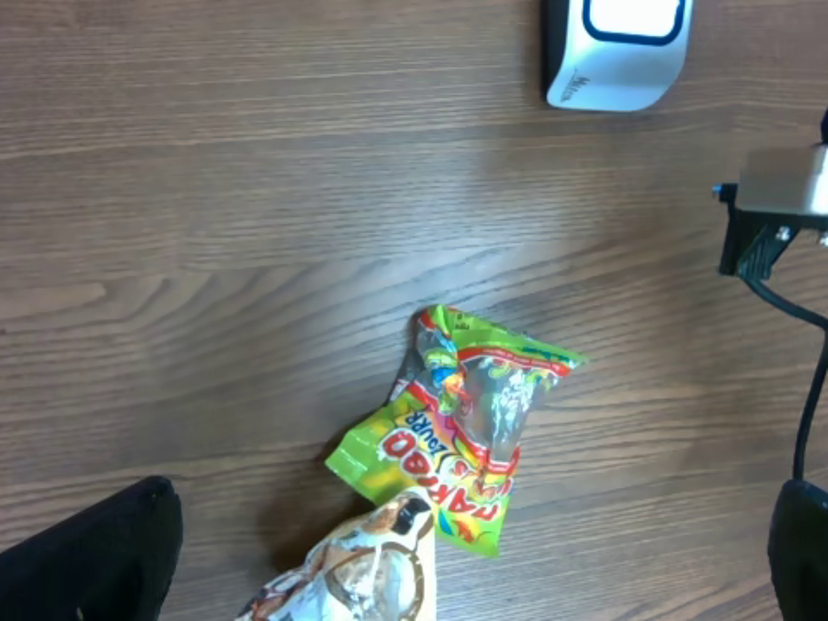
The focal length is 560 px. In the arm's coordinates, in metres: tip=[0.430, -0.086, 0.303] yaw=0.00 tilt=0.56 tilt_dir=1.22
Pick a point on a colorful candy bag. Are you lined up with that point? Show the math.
Colorful candy bag: pixel (437, 442)
Going straight down, the gripper lands at: (374, 386)
Error right in the picture: about 0.039 m
Error up in the picture: about -0.034 m
Picture right, in the arm's axes = (cos(yaw), sin(yaw)) = (cos(0.00), sin(0.00)) = (1.000, 0.000)
Picture up, in the arm's axes = (-sin(yaw), cos(yaw)) = (0.000, 1.000)
Move = error right * picture right + error up * picture up = 0.039 * (1.000, 0.000) + (-0.034) * (0.000, 1.000) = (0.039, -0.034) m
Goal = tip + move = (0.430, -0.086) + (0.039, -0.034) = (0.469, -0.120) m
Distance to move = sqrt(0.039^2 + (-0.034)^2) = 0.052 m
Lined up (within 0.02 m)? 0.052 >= 0.02, so no
